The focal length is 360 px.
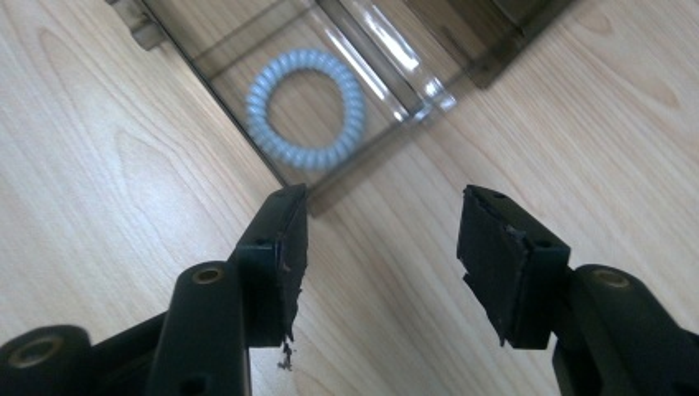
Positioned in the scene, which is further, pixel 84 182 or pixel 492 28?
pixel 492 28

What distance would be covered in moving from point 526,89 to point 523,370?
0.431ft

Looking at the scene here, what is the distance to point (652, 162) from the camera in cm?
17.6

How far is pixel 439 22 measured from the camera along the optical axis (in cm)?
17.6

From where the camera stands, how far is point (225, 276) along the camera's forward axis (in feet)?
0.23

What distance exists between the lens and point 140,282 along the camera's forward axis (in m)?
0.15

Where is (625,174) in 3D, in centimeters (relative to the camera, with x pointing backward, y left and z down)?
(-17.4, -13.6, -1.2)

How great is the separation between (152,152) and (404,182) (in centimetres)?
11.3

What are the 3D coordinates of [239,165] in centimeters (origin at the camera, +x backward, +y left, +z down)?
(-15.9, 4.8, -1.5)

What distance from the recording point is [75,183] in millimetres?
153

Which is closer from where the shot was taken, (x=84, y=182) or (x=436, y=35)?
(x=84, y=182)

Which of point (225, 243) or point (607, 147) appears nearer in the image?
point (225, 243)

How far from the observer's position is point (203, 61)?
6.44 inches

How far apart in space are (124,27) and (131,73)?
0.89 inches

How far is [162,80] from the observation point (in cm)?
16.2

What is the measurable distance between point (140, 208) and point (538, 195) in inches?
7.09

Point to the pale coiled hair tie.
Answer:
(305, 109)

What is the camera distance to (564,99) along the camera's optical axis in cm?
17.7
